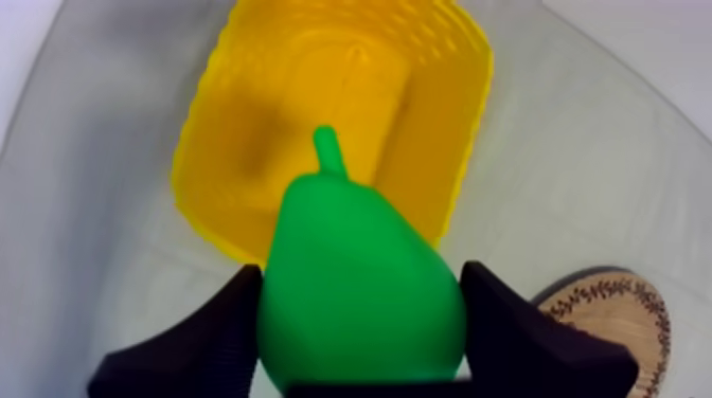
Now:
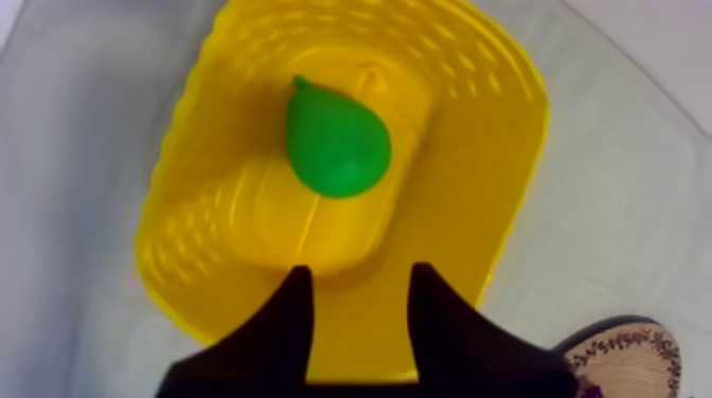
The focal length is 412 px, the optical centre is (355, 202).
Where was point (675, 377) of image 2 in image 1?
[665, 332]
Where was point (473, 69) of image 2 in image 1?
[434, 36]
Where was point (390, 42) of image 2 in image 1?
[369, 23]
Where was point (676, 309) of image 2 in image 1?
[657, 263]
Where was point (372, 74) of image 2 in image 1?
[357, 51]
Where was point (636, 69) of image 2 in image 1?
[592, 42]
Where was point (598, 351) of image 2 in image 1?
[581, 299]
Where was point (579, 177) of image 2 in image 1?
[544, 135]
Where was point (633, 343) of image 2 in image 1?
[615, 293]
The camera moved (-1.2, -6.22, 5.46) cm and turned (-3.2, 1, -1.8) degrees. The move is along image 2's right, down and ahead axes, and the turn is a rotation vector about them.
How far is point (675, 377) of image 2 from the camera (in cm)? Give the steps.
Match in image 1: (665, 332)
Lens distortion: too large to triangulate
Estimated depth ≈ 37.1 cm
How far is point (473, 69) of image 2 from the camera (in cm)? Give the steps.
Match in image 1: (434, 36)
Lens distortion: too large to triangulate
Estimated depth ≈ 24.2 cm
